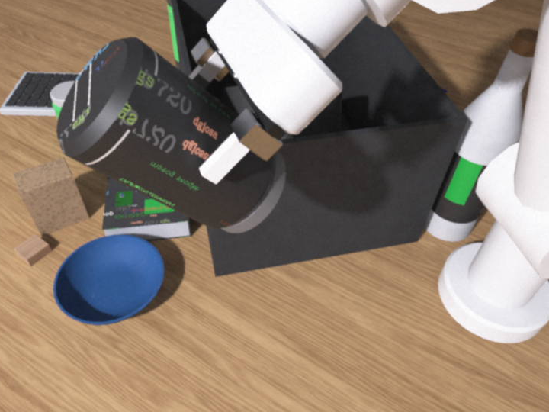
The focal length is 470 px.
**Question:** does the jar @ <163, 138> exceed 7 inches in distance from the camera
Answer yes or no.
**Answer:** yes

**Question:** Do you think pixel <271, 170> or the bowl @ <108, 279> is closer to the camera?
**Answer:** pixel <271, 170>

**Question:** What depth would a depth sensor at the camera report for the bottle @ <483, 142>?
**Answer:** around 22.2 inches

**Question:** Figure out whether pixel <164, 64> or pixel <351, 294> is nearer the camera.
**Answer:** pixel <164, 64>

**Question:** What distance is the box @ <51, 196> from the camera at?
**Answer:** around 25.2 inches

